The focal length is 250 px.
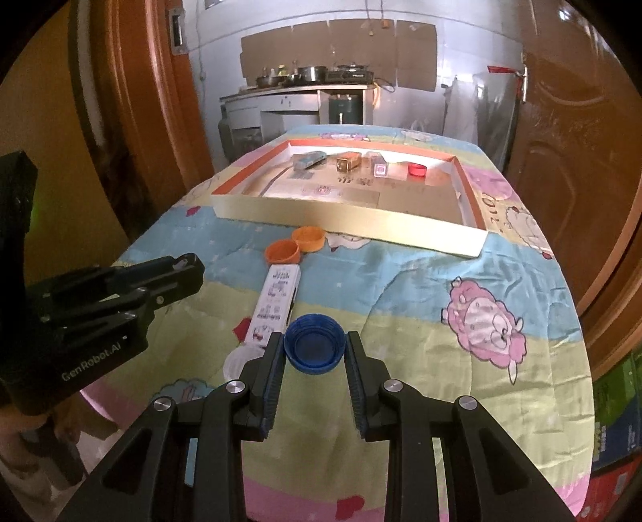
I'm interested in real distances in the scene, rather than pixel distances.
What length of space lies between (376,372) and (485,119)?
186.9 cm

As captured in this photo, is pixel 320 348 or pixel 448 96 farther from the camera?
pixel 448 96

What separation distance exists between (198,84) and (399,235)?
9.996ft

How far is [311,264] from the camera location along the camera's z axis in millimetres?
212

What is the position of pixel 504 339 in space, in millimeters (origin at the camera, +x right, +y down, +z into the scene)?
(141, 49, 142)

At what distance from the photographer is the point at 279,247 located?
0.218m

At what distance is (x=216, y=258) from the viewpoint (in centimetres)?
22.9

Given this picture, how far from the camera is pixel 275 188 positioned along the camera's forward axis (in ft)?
1.023

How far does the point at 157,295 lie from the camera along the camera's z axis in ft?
0.402

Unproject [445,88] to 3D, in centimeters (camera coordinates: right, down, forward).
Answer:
(105.2, -152.4, 139.2)

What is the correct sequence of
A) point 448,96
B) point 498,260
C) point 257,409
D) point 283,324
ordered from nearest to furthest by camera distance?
point 257,409 < point 283,324 < point 498,260 < point 448,96

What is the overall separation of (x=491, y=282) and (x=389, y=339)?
0.117 meters

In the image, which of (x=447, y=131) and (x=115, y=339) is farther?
(x=447, y=131)

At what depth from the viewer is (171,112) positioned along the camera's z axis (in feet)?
0.888

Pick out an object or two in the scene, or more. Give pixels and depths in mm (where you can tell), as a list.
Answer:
- white cap [237,363]
- patterned quilt [421,281]: 189 mm
- long white printed box [275,305]: 172 mm
- blue bottle cap [314,345]: 115 mm
- red cap [416,170]: 322 mm

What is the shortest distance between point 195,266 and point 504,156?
4.601ft

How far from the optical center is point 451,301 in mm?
172

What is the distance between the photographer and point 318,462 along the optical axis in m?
0.105
